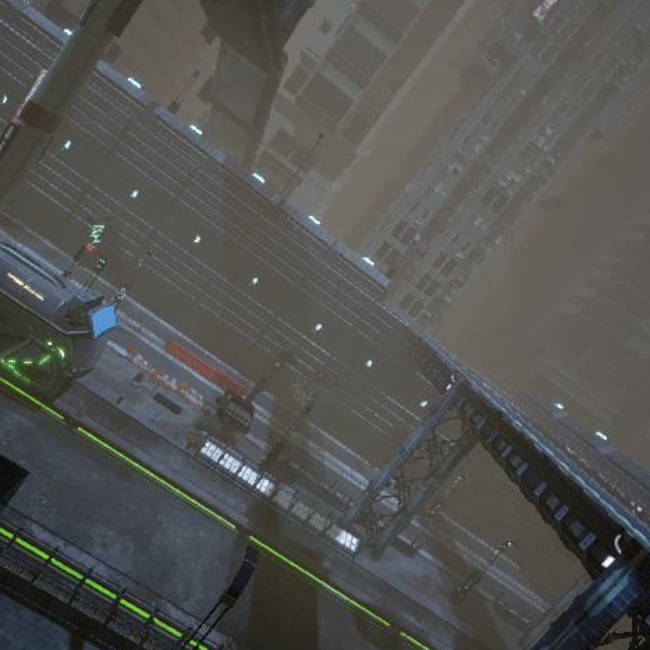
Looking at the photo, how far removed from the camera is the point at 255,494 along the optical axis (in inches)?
980

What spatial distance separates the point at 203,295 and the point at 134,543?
21.6 meters

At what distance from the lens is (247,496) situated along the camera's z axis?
2465cm

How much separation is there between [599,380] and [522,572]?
2602 centimetres

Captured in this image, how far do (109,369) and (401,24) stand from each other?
47.3 meters

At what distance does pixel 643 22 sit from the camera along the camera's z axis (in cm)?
4695

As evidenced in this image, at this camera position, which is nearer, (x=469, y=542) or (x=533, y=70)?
(x=469, y=542)

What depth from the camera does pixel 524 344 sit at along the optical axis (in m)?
65.0

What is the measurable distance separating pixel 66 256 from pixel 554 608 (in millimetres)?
42878

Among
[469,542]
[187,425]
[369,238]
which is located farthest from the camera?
[369,238]

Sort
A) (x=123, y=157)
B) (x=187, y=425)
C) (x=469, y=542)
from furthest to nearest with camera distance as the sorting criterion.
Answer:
1. (x=469, y=542)
2. (x=123, y=157)
3. (x=187, y=425)

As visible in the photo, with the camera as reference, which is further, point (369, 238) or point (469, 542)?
point (369, 238)

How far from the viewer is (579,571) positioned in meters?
44.6

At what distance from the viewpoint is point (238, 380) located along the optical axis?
36888 mm

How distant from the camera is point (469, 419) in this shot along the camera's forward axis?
22895 millimetres

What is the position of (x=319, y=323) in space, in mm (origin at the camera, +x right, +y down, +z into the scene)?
(-540, -203, 37943)

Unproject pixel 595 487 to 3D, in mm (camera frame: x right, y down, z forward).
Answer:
(9750, 5852, 16709)

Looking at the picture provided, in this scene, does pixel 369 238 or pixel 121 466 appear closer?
pixel 121 466

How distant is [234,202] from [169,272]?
309 inches

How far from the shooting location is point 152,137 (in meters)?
33.7

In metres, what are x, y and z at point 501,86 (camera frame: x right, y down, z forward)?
(19.06, -25.85, 47.47)

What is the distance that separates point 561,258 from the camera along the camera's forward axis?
213ft

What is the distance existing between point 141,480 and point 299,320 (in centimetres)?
1919
